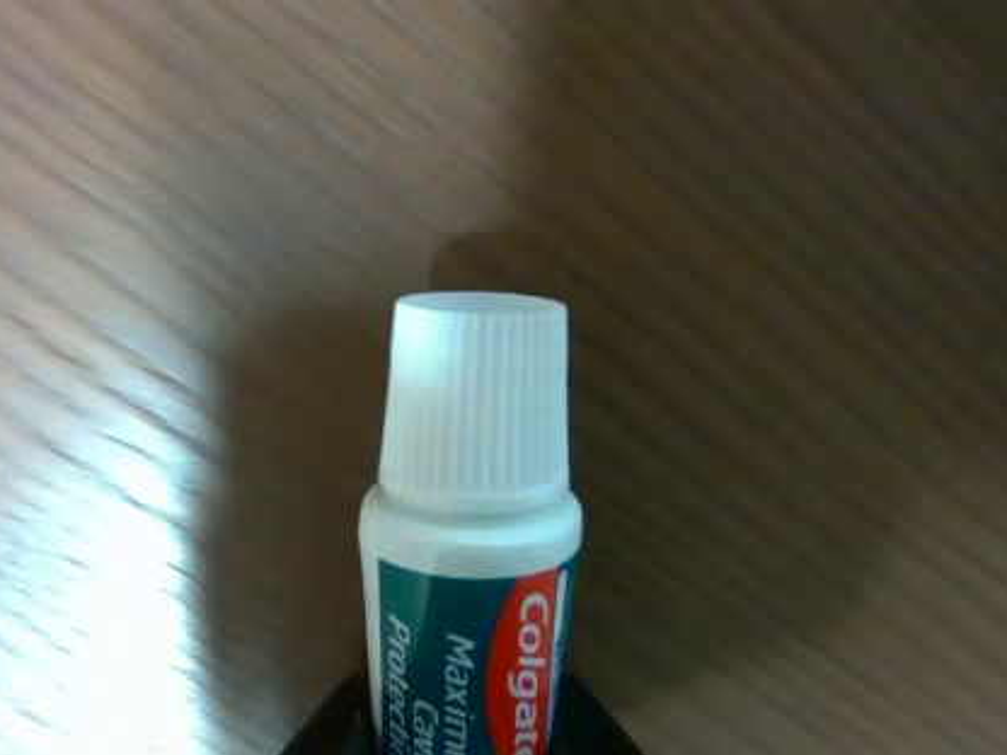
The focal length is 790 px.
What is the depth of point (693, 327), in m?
0.09
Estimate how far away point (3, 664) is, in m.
0.09
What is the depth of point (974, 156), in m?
0.08
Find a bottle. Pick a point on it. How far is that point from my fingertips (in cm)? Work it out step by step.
Where the fingertips would meet: at (437, 716), depth ≈ 9.5 cm
Bottle: at (473, 516), depth ≈ 6.4 cm
Ahead = object depth − fingertip depth = 6.4 − 9.5 = -3.1 cm
Right of the fingertips ≈ 0.3 cm
Down from the fingertips ≈ -2.7 cm
Total distance = √(ahead² + right² + down²) = √((-3.1)² + 0.3² + (-2.7)²) = 4.1 cm
